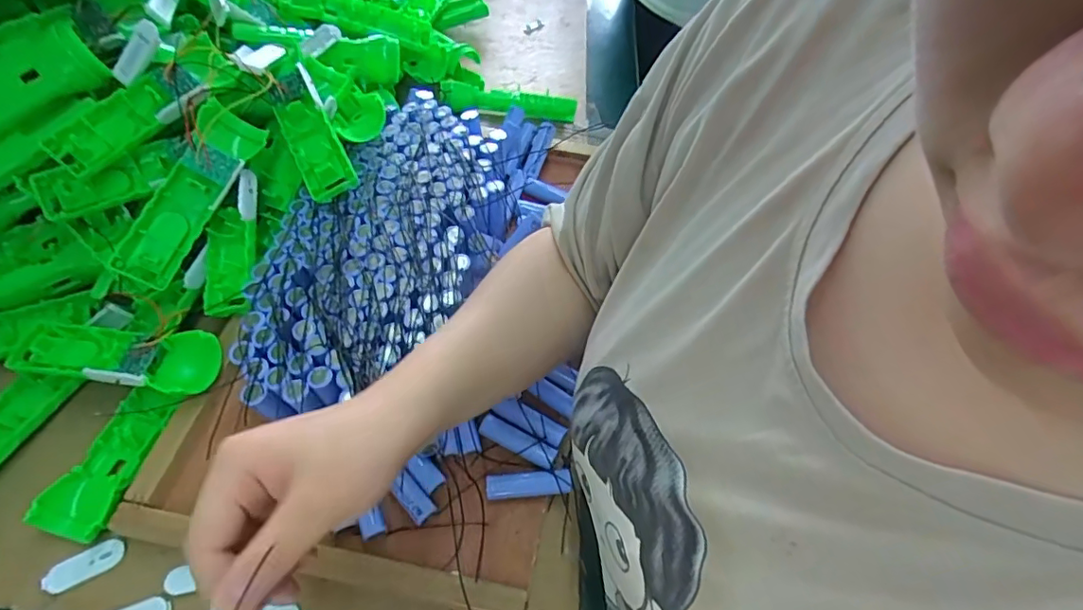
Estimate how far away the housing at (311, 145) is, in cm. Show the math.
Opposite edges: (291, 102), (337, 196)
Physical span ≈ 9.4 cm
Span in pixels = √((337 − 291)² + (196 − 102)²) = 105 px
Focal length ≈ 550 px
Distance from the camera = focal length × physical span ÷ span in pixels = 550 × 9.4 ÷ 105 = 49.2 cm
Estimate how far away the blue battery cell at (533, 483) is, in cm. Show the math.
Opposite edges: (485, 488), (570, 481)
Physical span ≈ 6.8 cm
Span in pixels = √((570 − 485)² + (488 − 481)²) = 85 px
Distance from the camera = focal length × physical span ÷ span in pixels = 550 × 6.8 ÷ 85 = 44.0 cm
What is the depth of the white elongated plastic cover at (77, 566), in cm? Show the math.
Opposite edges: (40, 587), (126, 546)
Physical span ≈ 6.7 cm
Span in pixels = √((126 − 40)² + (587 − 546)²) = 95 px
Distance from the camera = focal length × physical span ÷ span in pixels = 550 × 6.7 ÷ 95 = 38.8 cm
